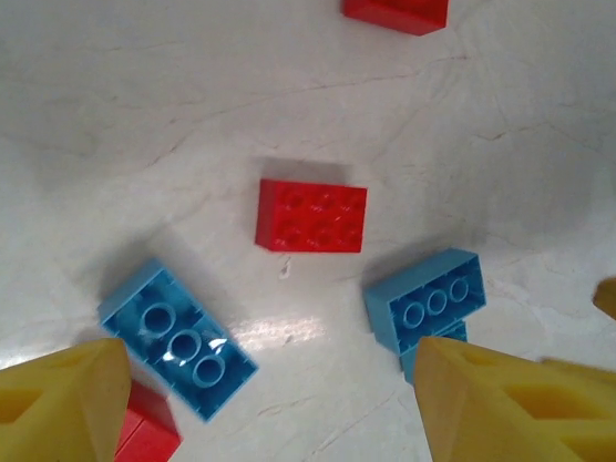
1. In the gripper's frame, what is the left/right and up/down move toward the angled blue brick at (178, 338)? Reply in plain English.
Move 3.7 cm left and 5.7 cm down.
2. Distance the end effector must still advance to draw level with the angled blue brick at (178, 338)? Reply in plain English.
Roughly 6.6 cm ahead of the tips.
